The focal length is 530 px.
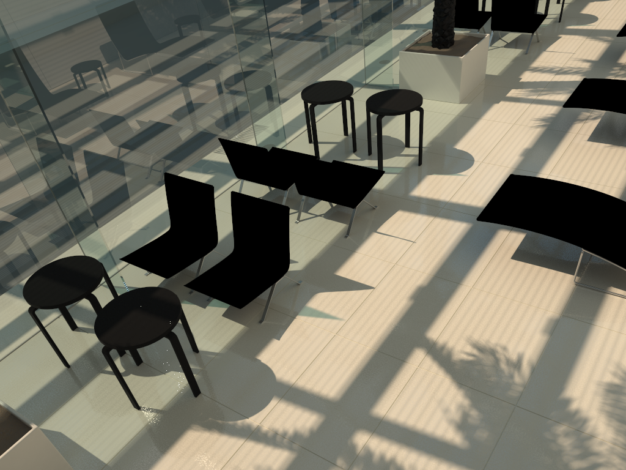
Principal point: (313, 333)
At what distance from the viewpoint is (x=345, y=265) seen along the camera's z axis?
218 inches

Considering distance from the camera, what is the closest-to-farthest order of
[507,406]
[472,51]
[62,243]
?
[507,406]
[62,243]
[472,51]

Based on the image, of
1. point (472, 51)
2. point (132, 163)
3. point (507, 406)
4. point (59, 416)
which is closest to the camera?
point (507, 406)

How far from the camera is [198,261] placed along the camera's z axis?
19.3 ft

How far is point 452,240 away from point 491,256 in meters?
0.47

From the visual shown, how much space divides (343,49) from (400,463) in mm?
6637

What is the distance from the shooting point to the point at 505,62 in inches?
347

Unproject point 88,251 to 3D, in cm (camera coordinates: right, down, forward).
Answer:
(-227, -84, 538)

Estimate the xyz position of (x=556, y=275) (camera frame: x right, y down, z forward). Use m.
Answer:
(2.31, -0.56, 5.06)

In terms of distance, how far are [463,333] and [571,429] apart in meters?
1.19

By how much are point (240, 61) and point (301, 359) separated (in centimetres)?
393

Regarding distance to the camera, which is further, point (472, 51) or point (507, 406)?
point (472, 51)

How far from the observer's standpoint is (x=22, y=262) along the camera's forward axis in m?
4.97

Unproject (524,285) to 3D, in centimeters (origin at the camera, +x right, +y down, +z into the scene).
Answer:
(199, -46, 501)

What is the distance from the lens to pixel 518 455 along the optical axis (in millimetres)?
3795

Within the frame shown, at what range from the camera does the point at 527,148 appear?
678 centimetres

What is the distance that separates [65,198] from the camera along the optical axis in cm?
491

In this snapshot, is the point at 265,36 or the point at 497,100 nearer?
the point at 265,36

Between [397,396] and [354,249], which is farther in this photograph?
[354,249]

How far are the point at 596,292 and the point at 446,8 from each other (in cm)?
507

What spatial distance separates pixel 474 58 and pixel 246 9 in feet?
12.1

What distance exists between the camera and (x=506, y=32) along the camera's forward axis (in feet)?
32.1

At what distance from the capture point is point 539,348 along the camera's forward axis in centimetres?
446
